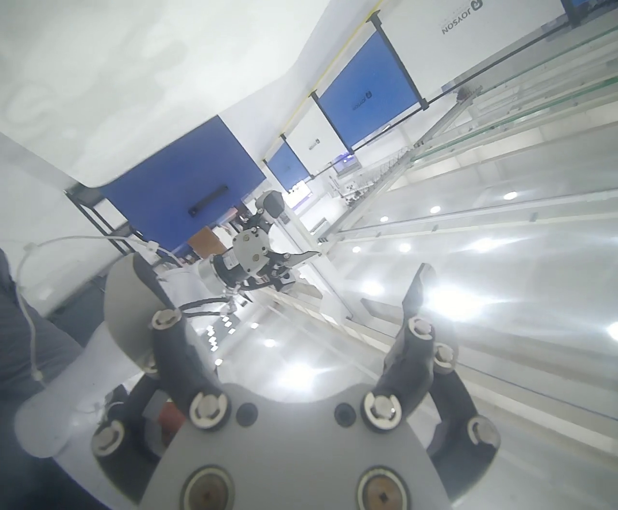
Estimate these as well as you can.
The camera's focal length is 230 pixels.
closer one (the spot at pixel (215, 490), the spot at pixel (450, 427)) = The spot at pixel (215, 490)
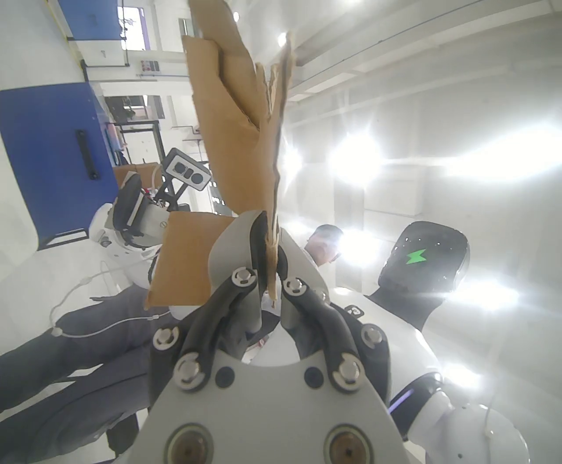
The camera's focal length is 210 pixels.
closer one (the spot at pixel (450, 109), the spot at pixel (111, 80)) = The spot at pixel (450, 109)
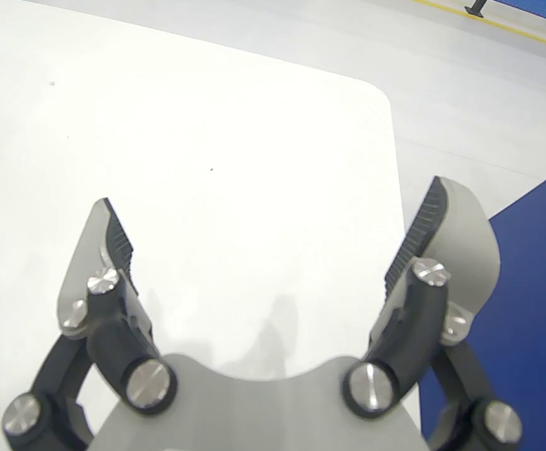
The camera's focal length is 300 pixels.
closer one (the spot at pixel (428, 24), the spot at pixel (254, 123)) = The spot at pixel (254, 123)
